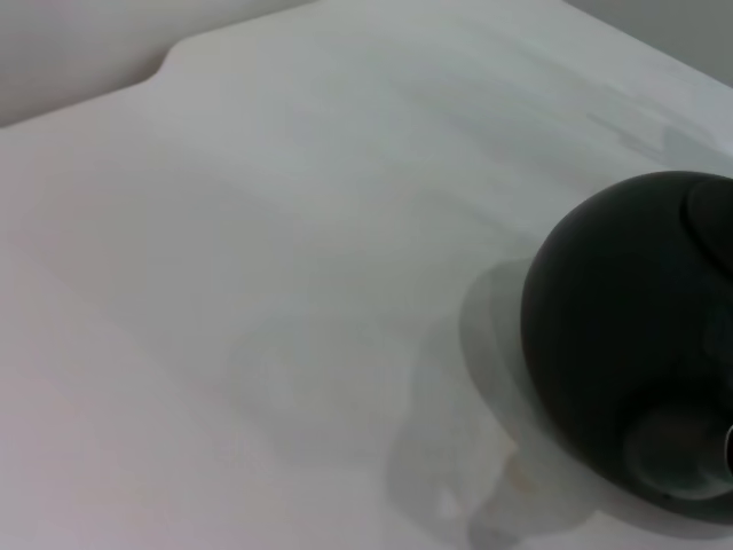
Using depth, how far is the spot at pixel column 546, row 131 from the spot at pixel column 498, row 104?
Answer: 1.4 inches
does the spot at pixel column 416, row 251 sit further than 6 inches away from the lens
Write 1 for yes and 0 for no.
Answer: 1
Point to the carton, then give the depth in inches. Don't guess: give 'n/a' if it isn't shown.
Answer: n/a
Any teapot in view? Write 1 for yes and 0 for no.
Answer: 1
